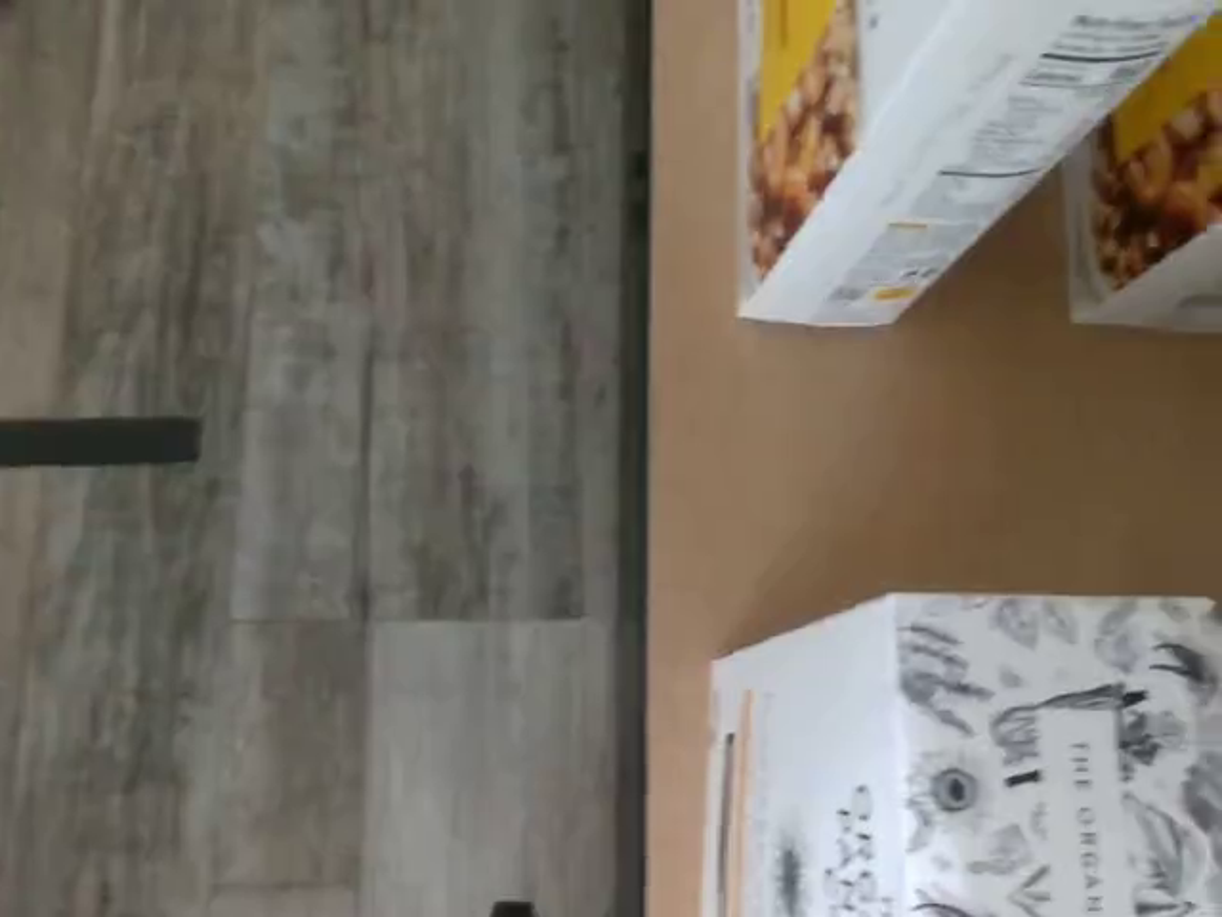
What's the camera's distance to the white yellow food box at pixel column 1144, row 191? Around 38.9 centimetres
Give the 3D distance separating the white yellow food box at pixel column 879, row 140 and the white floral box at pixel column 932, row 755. Around 16.0 centimetres
